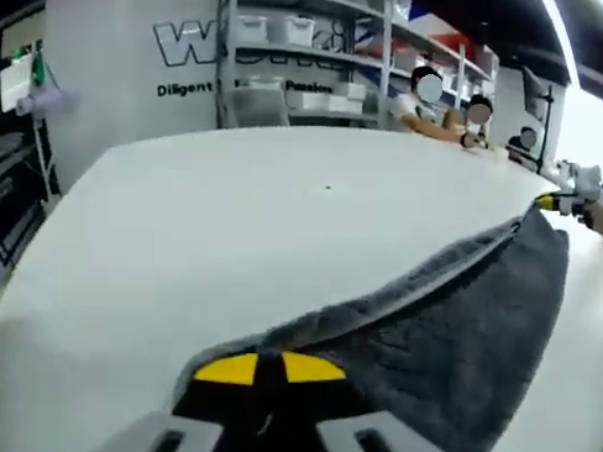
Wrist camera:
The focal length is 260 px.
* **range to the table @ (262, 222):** 31.8 centimetres.
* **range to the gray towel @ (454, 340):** 17.1 centimetres.
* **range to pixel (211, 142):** 68.7 centimetres.
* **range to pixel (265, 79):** 190.6 centimetres.
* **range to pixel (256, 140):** 72.8 centimetres.
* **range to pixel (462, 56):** 250.3 centimetres.
